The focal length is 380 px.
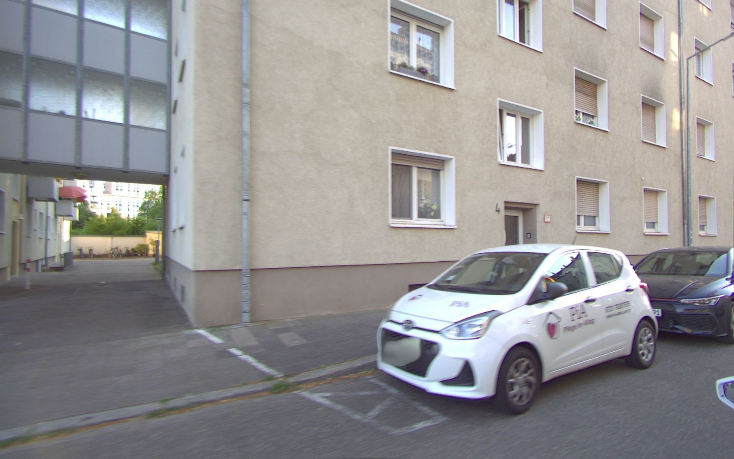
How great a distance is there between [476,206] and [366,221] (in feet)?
9.92

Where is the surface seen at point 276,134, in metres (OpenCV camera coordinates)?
(-1.60, -1.62, 6.50)

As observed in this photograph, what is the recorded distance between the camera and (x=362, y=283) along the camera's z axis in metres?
7.37

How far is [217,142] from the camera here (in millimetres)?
5989

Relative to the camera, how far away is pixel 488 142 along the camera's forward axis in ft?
30.1

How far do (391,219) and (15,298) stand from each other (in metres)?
8.16

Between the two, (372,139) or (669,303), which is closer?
(669,303)

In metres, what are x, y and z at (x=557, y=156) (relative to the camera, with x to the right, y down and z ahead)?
(5.28, -2.04, 10.59)

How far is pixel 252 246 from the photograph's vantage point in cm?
628

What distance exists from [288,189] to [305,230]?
77 centimetres

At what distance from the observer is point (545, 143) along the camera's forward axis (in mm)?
10344

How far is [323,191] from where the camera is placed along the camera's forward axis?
6918mm

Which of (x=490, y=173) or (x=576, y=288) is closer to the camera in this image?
(x=576, y=288)

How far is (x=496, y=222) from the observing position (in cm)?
929

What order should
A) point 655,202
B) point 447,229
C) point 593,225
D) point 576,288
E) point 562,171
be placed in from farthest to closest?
1. point 655,202
2. point 593,225
3. point 562,171
4. point 447,229
5. point 576,288

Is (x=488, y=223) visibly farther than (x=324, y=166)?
Yes

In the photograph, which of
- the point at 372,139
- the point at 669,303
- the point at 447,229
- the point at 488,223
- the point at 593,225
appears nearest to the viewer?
the point at 669,303

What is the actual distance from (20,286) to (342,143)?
409 inches

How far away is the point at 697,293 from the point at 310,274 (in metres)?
6.12

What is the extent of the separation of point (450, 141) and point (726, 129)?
17016 millimetres

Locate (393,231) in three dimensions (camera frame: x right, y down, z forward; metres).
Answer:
(0.49, 0.00, 7.73)

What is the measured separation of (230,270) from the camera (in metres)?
6.11

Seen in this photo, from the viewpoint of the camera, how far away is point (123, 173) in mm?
12515
